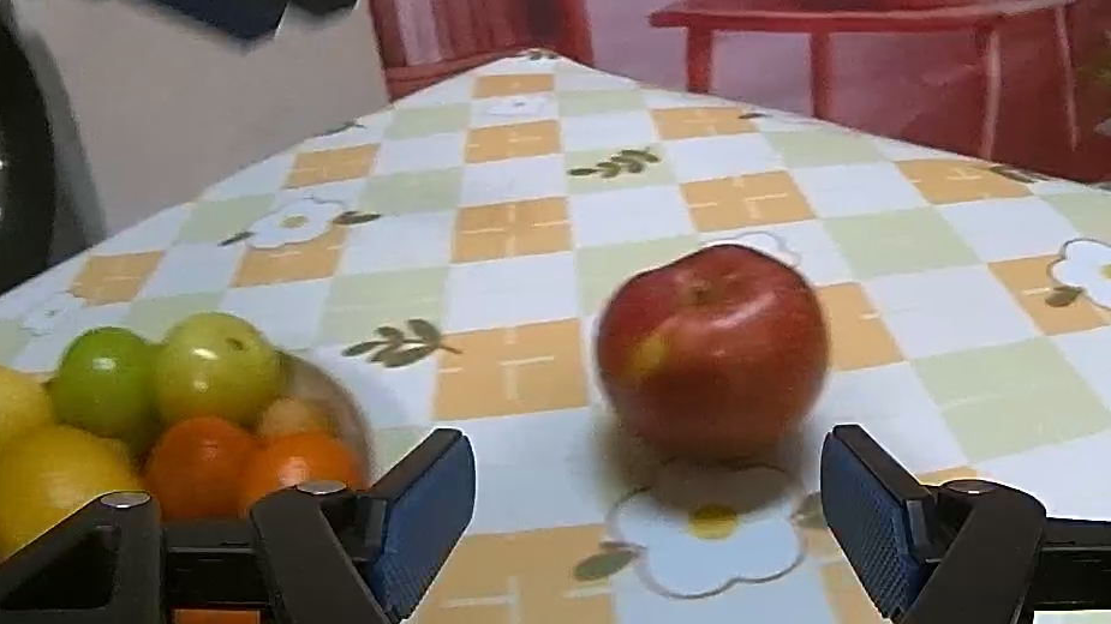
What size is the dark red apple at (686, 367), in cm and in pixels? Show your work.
Physical size ≈ 6.4 cm
Edges: (609, 398), (823, 315)
Size in the image = √((823 − 609)² + (398 − 315)²) = 230 px
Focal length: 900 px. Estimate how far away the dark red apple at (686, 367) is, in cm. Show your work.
Depth = focal length × physical size / size in the image = 900 × 6.4 / 230 = 25.0 cm
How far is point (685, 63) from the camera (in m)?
0.891
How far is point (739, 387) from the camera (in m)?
0.234
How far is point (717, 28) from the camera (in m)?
0.874
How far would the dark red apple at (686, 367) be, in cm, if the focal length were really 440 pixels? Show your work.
Depth = focal length × physical size / size in the image = 440 × 6.4 / 230 = 12.2 cm
